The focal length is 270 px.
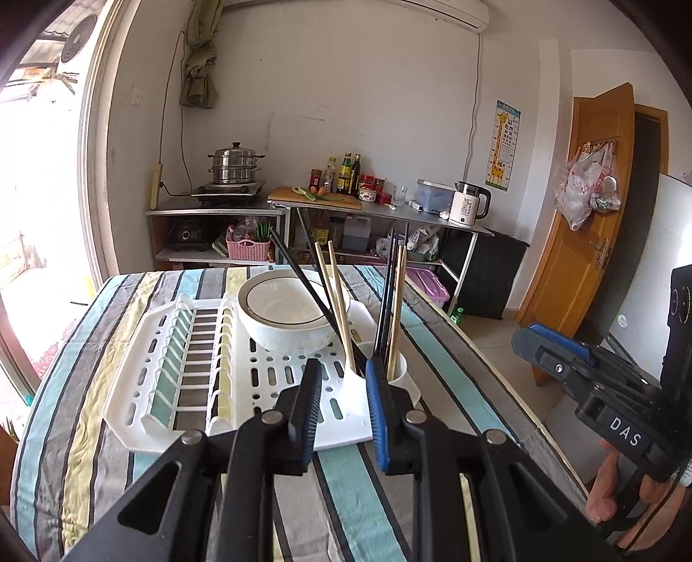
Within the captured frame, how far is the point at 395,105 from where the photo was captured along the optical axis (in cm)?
129.0

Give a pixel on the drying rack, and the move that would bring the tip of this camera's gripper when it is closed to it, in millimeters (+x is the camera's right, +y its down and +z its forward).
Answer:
(182, 376), offset (-204, 67, 155)

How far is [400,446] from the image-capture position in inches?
2.72

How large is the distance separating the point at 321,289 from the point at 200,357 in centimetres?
19.9

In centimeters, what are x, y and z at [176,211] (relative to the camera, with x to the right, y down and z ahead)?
(-77.2, -40.2, 102.1)

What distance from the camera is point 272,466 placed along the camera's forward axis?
0.065 m

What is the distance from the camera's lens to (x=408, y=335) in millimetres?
445

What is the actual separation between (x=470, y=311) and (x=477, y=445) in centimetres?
203.6

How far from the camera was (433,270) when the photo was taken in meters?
1.793

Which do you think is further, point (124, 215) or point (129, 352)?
point (124, 215)

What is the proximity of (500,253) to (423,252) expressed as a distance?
617mm

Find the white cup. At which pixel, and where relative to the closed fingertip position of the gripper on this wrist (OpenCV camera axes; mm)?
(400, 374), offset (63, 47, 140)

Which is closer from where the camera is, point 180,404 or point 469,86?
point 180,404

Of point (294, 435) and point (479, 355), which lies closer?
point (294, 435)

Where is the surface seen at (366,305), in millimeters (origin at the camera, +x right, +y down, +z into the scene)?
(46, 16, 507)

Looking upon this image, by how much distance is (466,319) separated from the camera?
72.33 inches

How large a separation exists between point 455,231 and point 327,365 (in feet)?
5.080

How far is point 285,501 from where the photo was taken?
189mm

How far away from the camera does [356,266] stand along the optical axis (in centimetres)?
65.3

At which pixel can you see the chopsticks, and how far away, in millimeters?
(392, 303), 310 millimeters
